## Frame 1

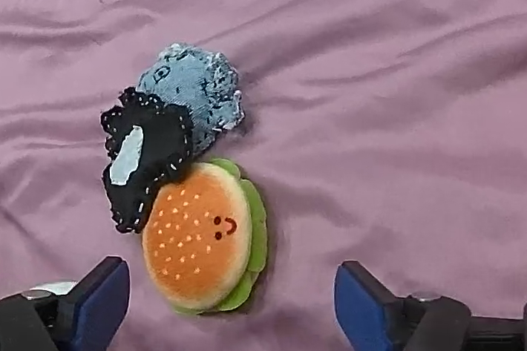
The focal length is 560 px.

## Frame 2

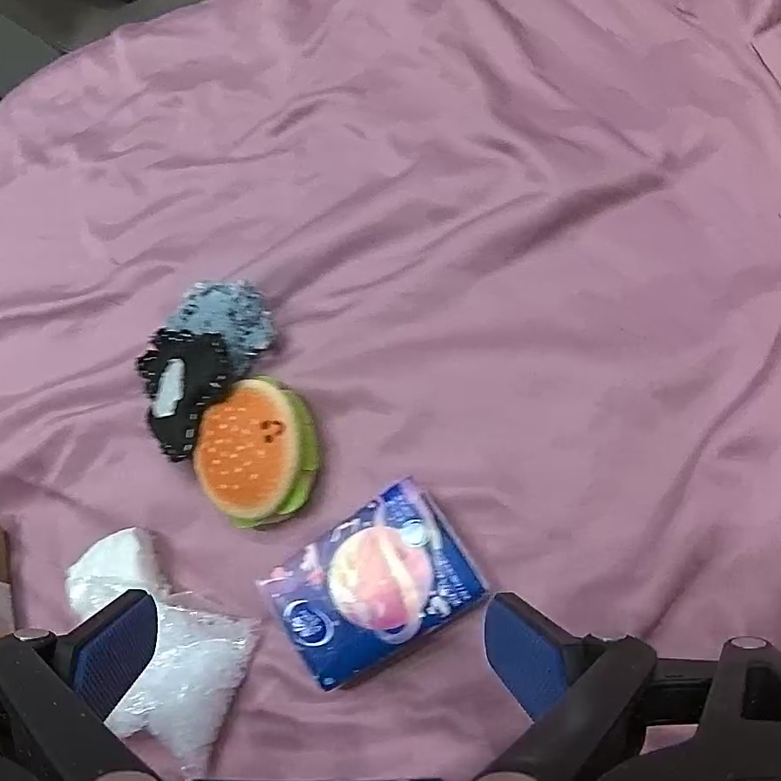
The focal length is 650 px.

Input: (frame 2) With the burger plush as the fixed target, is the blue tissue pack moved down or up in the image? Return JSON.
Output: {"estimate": "up"}
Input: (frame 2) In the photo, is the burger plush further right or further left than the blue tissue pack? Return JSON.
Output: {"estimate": "left"}
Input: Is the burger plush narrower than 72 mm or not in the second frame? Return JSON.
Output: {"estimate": true}
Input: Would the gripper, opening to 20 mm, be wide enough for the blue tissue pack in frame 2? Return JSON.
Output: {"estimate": false}
